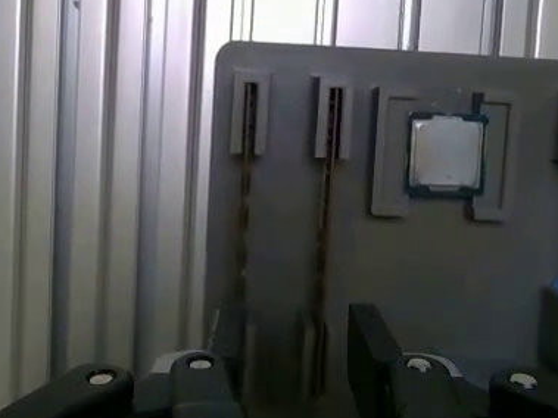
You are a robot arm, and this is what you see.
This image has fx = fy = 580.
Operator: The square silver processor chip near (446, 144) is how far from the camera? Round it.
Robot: It's roughly 26 cm from the lens.
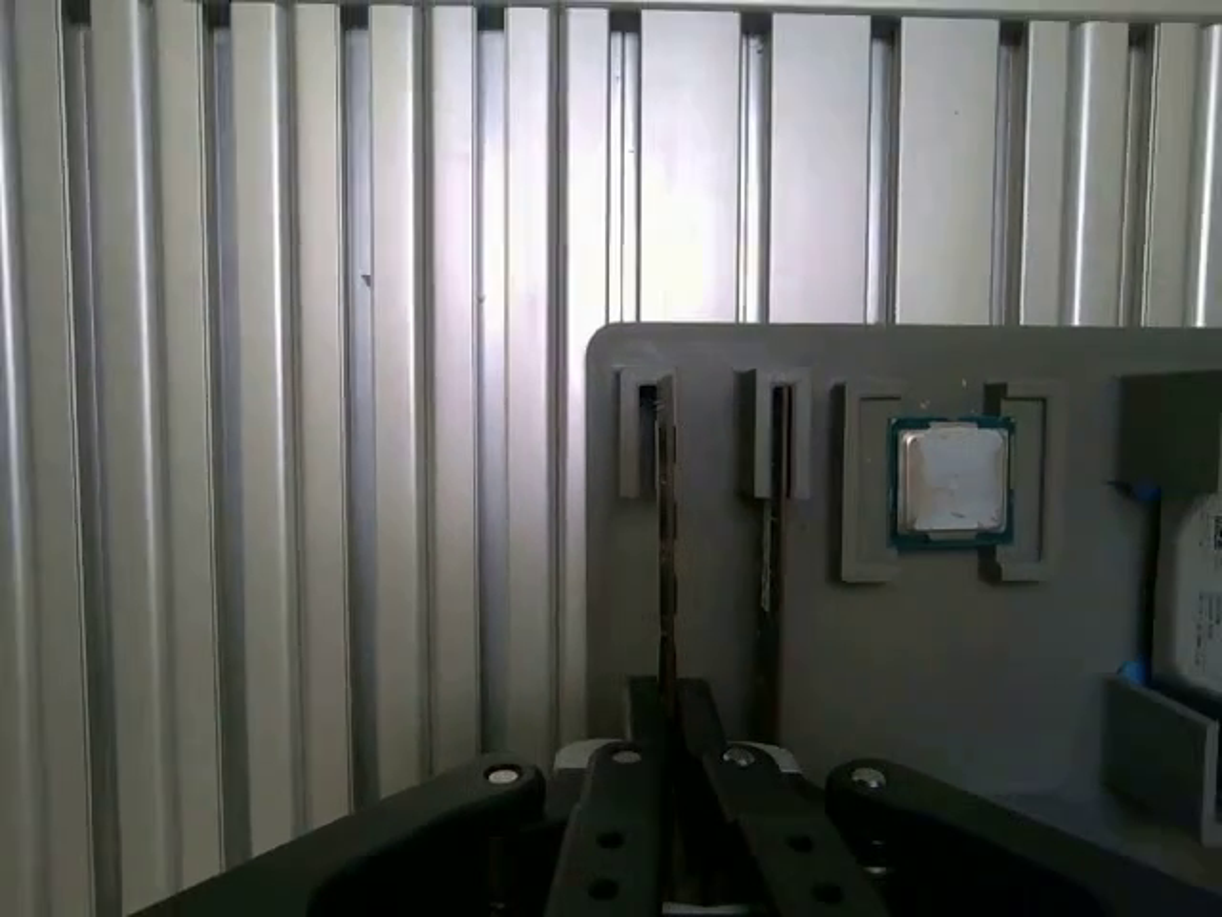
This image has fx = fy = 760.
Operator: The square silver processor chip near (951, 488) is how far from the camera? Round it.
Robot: It's roughly 21 cm from the lens.
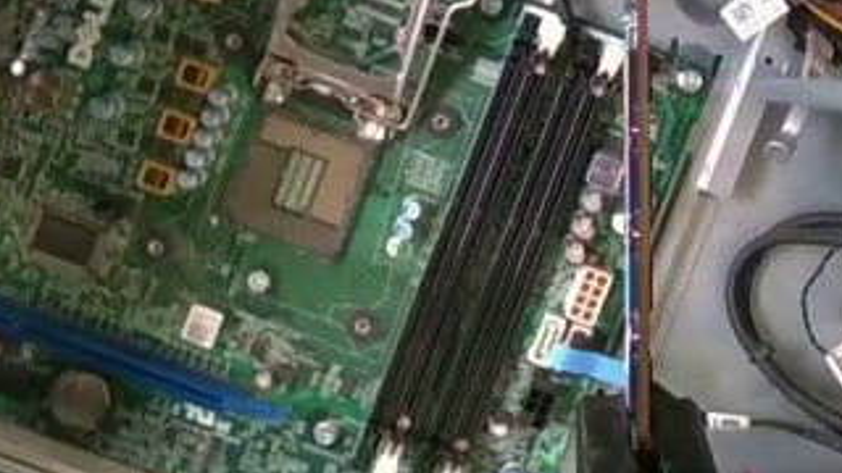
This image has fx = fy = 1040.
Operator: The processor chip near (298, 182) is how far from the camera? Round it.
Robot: It's roughly 35 cm from the lens.
